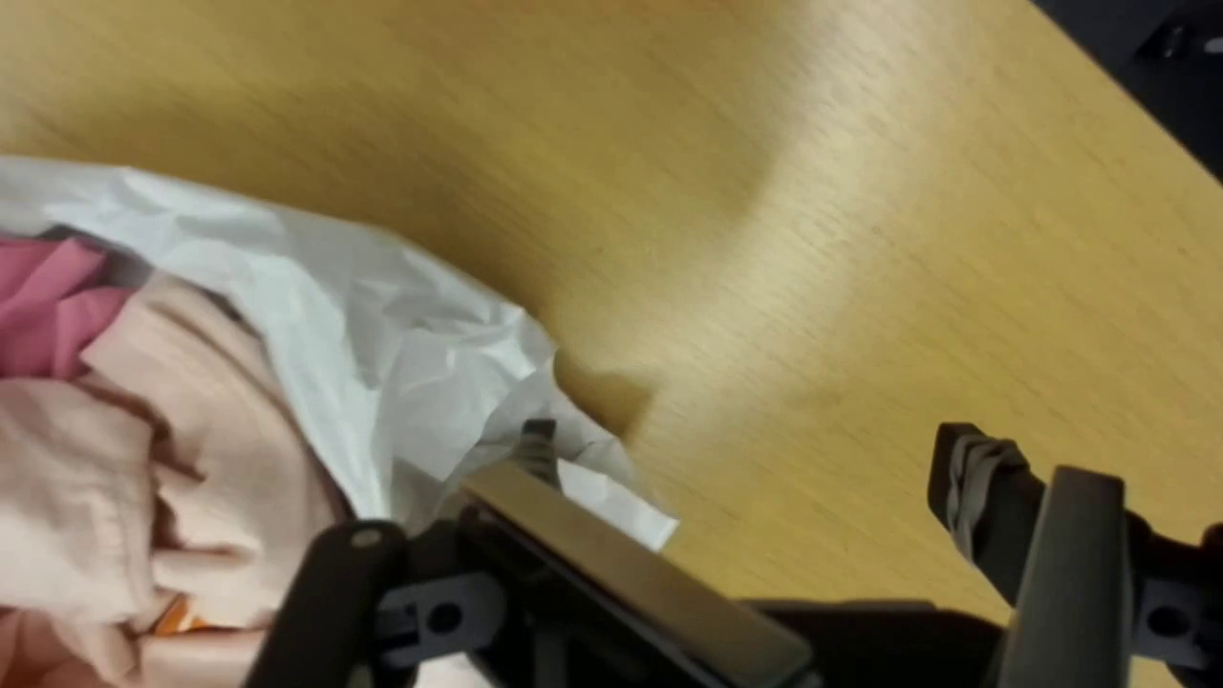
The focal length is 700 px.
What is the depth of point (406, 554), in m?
0.10
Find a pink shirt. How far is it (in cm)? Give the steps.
Location: (57, 306)
Edges: (67, 235), (67, 379)
Size in the image = 379 - 235 = 144 px
Real size ≈ 4.1 cm
Distance = focal length · real size / size in the image = 700 · 4.1 / 144 = 19.9 cm
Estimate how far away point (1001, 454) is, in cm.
14.1
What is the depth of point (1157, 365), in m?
0.26
